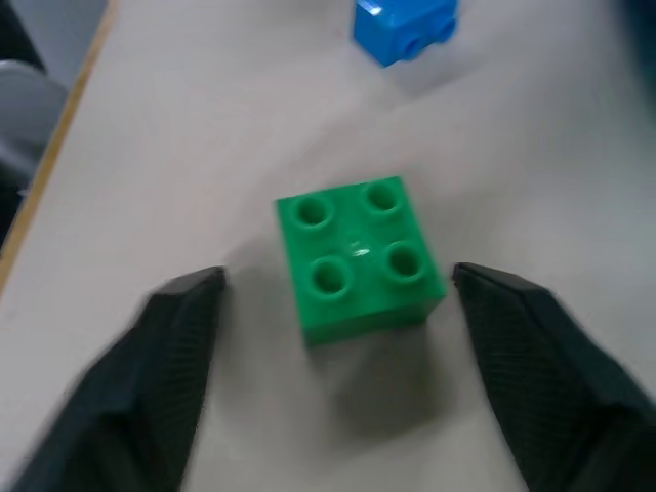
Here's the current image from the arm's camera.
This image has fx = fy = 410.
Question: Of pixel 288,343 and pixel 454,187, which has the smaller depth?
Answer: pixel 288,343

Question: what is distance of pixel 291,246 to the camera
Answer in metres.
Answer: 0.093

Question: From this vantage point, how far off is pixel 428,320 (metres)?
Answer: 0.104

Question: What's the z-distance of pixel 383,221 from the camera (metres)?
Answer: 0.096

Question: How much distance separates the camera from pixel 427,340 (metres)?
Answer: 0.102

